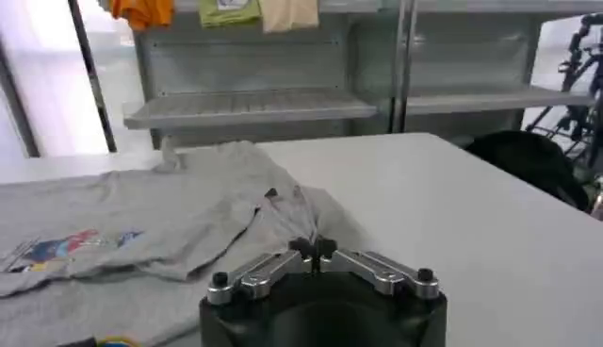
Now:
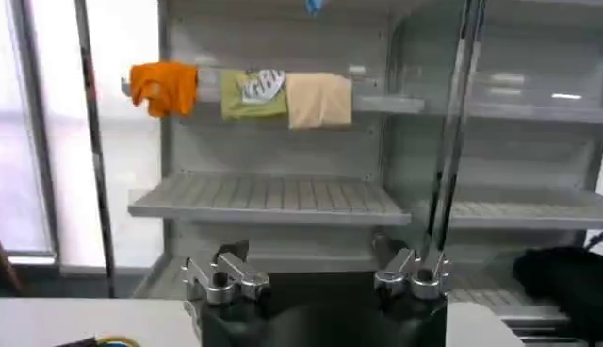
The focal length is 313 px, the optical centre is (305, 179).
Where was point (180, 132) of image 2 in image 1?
[156, 57]
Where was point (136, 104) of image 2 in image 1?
[115, 17]
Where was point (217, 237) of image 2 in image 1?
hidden
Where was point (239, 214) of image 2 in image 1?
[227, 118]
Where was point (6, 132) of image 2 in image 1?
out of view
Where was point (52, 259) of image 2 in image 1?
hidden
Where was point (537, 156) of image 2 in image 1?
[483, 56]
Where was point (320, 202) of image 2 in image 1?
[297, 104]
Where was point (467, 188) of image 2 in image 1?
[424, 88]
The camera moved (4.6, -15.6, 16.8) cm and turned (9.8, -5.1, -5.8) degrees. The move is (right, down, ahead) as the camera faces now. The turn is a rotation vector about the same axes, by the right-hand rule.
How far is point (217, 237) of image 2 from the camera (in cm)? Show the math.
Match in image 1: hidden, so can't triangulate
Depth ≈ 139.5 cm
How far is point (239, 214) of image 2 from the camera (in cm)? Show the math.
Match in image 1: (227, 118)
Lens distortion: small
Without the rotation = (227, 118) rotated by (-9.8, 5.1, 5.8) degrees = (261, 167)
Shift in y = 167 - 214 = -47 px
Pixels from centre = 167 - 179 = -12 px
Depth = (focal length · move down - pixels from centre · move ahead) / shift = (313 · (-15.6) - (-12) · 16.8) / (-47) = (-4882.8 - (-201.6)) / (-47) = -4681.2 / (-47) = 99.6 cm
